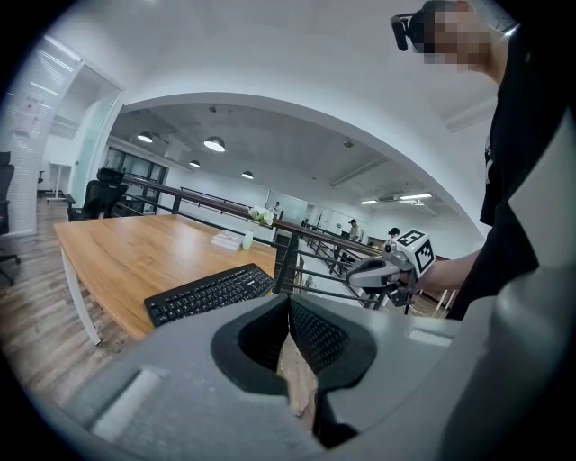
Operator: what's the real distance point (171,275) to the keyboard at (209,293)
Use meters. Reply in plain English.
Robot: I get 0.170 metres.
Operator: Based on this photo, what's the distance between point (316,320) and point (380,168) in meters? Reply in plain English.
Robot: That's roughly 4.750 metres.
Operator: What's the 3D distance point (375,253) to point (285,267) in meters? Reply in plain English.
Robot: It comes to 0.958 metres.
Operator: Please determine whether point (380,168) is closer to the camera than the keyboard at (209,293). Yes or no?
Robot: No.
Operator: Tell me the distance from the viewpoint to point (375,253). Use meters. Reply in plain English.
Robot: Point (375,253) sits about 1.284 metres away.
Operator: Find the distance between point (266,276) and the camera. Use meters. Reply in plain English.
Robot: Its depth is about 0.566 metres.
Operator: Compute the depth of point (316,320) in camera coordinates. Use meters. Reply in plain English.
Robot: Close to 0.070 metres.
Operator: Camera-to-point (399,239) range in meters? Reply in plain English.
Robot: Roughly 0.284 metres from the viewpoint.
